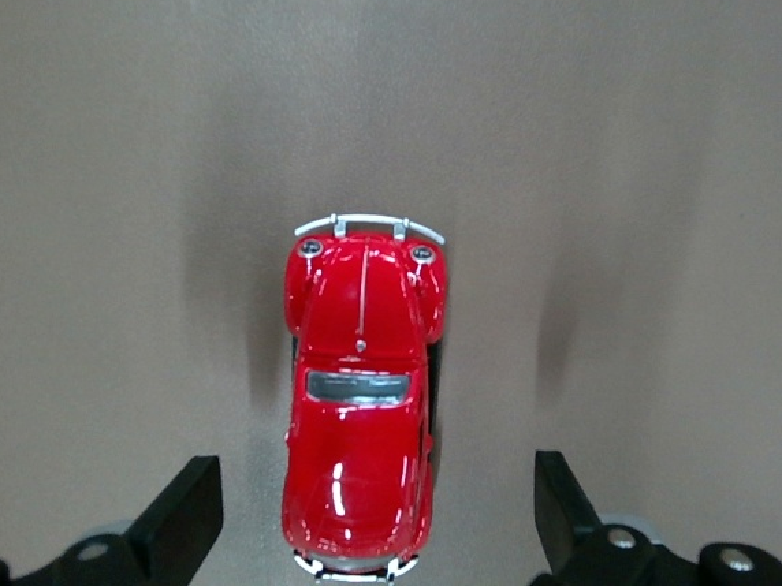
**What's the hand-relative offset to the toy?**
0 inches to the left, 1 inch up and 1 inch back

